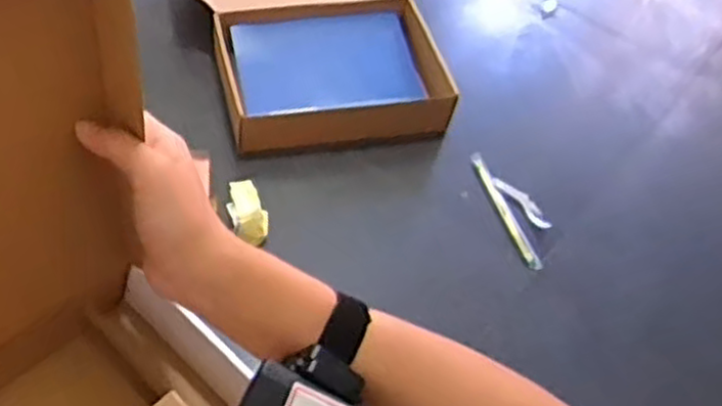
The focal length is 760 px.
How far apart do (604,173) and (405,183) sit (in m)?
0.31

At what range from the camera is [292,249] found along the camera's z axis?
114.5 centimetres

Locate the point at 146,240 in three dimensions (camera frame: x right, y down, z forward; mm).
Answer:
(-114, 20, 389)

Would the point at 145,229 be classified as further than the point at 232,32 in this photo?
No

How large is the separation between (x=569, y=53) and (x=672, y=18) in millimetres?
268

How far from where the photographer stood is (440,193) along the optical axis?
1.24 meters

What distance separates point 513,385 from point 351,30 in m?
1.04

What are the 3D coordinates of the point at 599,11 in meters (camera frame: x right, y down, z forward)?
(0.446, -0.368, 1.555)

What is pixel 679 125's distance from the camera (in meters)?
1.32

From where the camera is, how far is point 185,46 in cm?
135.9

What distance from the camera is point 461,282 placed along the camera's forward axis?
120.1cm

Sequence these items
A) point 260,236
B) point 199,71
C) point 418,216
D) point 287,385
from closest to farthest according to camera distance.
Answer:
1. point 287,385
2. point 260,236
3. point 418,216
4. point 199,71

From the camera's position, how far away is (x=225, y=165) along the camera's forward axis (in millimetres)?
1150

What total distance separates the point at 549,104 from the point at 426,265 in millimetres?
399

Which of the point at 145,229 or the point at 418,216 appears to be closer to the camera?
the point at 145,229

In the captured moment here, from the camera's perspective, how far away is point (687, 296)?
1.20 m

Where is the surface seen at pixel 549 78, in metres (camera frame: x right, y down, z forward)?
(0.325, -0.222, 1.424)

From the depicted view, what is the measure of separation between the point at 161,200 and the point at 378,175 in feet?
2.79

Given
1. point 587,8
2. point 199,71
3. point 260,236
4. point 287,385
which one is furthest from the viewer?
point 587,8

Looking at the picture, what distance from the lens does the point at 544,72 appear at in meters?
1.43

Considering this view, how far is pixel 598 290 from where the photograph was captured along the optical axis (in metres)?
1.18

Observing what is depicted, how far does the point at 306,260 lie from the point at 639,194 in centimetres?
51.2

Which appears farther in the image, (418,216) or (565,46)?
(565,46)
